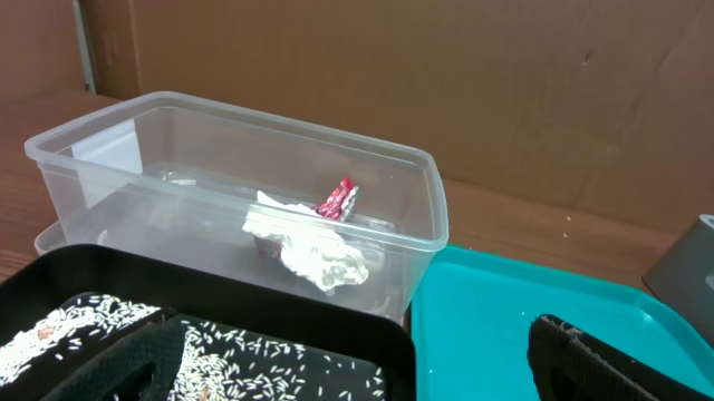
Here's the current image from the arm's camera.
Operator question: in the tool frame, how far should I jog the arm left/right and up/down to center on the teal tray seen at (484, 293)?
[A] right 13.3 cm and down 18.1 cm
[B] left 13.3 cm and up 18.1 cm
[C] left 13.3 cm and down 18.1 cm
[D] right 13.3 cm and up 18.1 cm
[A] right 13.3 cm and down 18.1 cm
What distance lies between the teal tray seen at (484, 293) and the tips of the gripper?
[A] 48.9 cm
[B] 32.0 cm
[B] 32.0 cm
